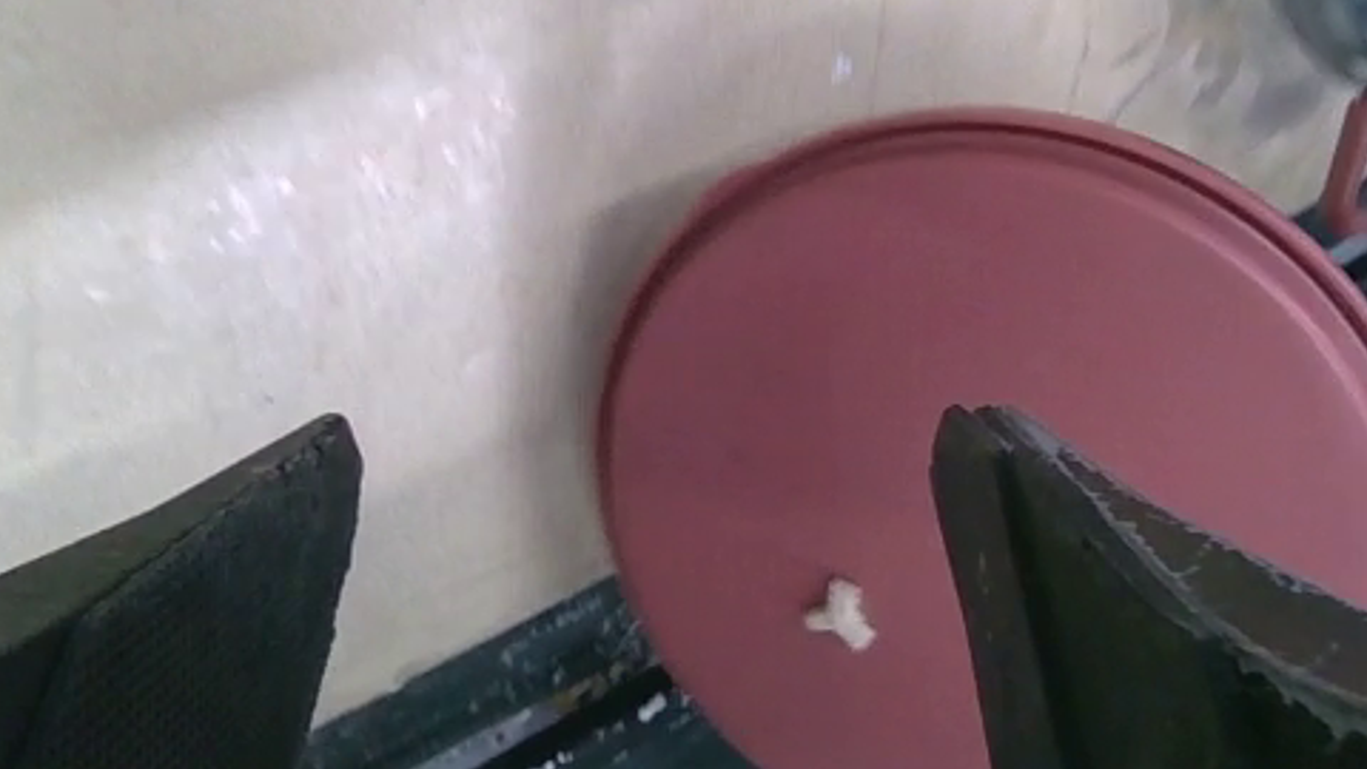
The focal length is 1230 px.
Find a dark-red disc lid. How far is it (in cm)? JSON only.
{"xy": [955, 254], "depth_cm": 19.8}
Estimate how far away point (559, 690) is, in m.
0.271
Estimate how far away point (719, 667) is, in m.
0.229
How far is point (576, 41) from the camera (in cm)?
22.5
